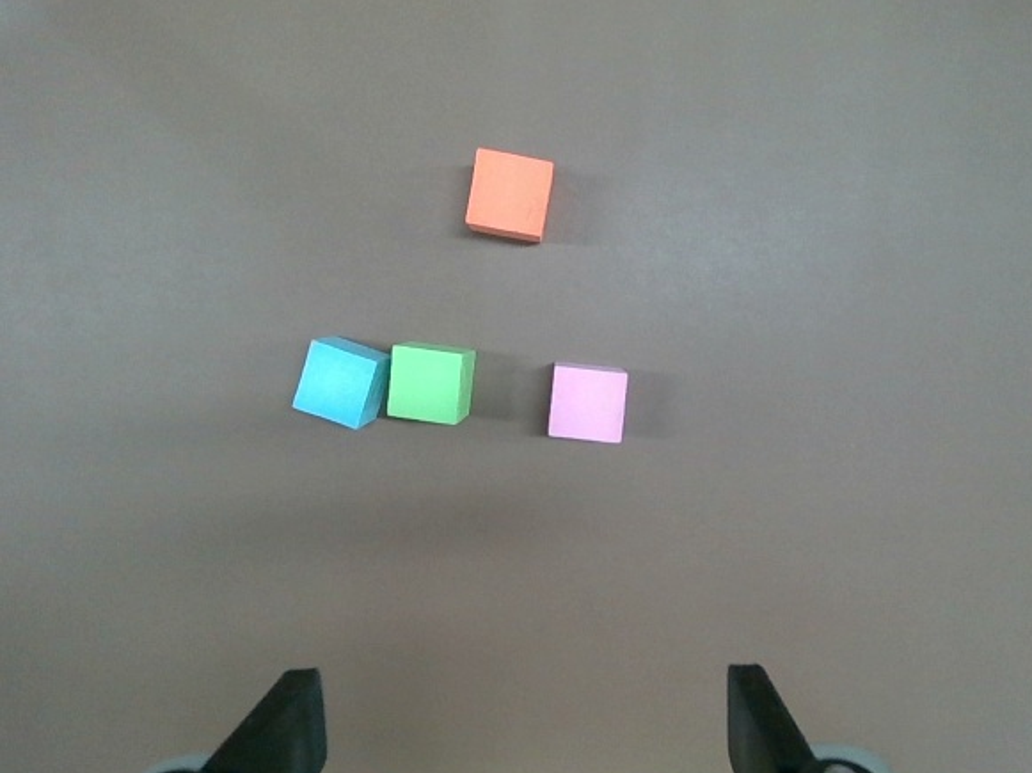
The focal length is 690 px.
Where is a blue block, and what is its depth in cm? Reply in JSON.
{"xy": [345, 377], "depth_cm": 57.5}
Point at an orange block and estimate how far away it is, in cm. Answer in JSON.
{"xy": [510, 187], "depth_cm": 55.2}
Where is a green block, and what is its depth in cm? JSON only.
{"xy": [432, 377], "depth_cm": 57.4}
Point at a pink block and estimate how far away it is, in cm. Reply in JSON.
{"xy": [590, 395], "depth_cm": 57.8}
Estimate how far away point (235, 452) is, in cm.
64.8
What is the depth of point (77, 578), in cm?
66.8
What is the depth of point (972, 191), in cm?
60.3
